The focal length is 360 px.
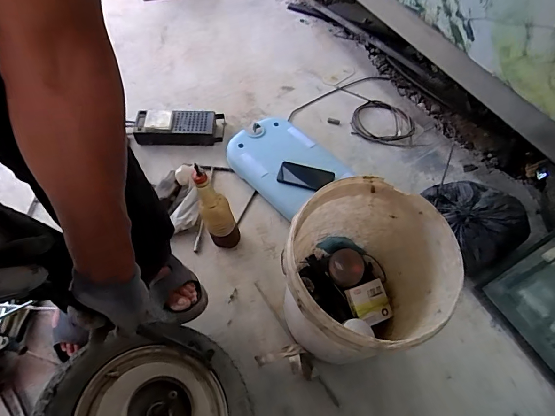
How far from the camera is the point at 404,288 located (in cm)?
84.6

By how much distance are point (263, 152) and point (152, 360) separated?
25.71 inches

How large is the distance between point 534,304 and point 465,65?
1602 mm

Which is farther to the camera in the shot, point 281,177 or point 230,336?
point 281,177

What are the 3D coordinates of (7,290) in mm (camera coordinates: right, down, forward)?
(-234, 72, 317)

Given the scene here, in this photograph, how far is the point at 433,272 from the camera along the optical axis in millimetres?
723

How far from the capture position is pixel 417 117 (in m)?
1.362

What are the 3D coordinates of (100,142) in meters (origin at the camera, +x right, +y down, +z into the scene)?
(-0.162, -0.061, 0.335)

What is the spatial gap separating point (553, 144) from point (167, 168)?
1.050 m

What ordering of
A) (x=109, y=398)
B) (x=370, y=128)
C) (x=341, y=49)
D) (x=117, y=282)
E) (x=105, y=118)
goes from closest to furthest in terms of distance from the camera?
(x=105, y=118)
(x=117, y=282)
(x=109, y=398)
(x=370, y=128)
(x=341, y=49)

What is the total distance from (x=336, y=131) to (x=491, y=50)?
20.02 inches

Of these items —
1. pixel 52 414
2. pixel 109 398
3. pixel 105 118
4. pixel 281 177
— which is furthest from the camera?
pixel 281 177

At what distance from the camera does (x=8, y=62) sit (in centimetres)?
28.8

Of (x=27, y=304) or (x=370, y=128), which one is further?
(x=370, y=128)

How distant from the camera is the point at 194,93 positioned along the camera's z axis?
53.46 inches

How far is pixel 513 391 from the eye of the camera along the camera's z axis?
846 millimetres

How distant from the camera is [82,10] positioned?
276 mm

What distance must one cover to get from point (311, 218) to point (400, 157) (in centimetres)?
64.2

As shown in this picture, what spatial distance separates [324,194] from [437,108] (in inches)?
35.12

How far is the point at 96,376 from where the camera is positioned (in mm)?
661

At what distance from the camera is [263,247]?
3.327ft

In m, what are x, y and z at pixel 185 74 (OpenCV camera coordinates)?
(-0.358, -0.518, 1.414)

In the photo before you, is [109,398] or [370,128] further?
[370,128]
